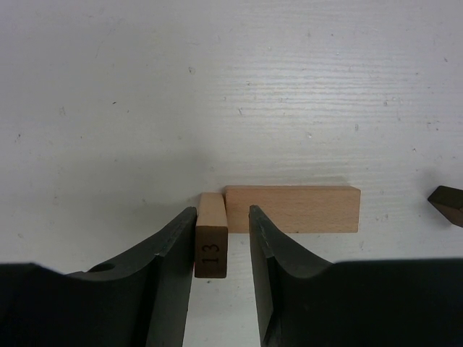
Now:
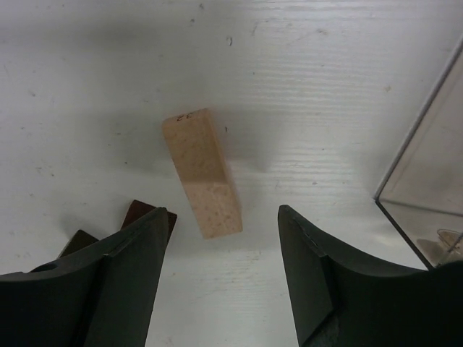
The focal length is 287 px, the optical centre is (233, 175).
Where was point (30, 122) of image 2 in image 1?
[437, 81]
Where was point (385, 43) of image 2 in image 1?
out of view
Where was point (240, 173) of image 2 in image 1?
out of view
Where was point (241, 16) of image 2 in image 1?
out of view
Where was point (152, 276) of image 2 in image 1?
on the gripper
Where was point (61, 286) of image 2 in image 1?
on the gripper
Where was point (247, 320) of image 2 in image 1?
out of view
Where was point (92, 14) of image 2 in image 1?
out of view
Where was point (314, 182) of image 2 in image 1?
out of view
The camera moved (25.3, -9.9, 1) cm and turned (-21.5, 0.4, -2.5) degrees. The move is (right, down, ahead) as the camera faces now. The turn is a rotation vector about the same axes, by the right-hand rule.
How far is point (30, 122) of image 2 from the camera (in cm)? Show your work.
Match in image 1: (437, 81)
Lens distortion: small
With the camera's turn undone = (437, 81) rotated by (21.5, -0.4, 2.5) degrees = (487, -49)
Shift in x = 487 - 30 = 457 px
Pixels from centre = 487 - 233 = 254 px
Depth = (focal length * move right - pixels from centre * move ahead) / shift = (287 * 25.3 - 254 * 1) / 457 = (7261.1 - 254) / 457 = 7007.1 / 457 = 15.3 cm
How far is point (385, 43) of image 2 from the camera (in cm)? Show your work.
Match in image 1: out of view, so can't triangulate
Depth: about 14.0 cm
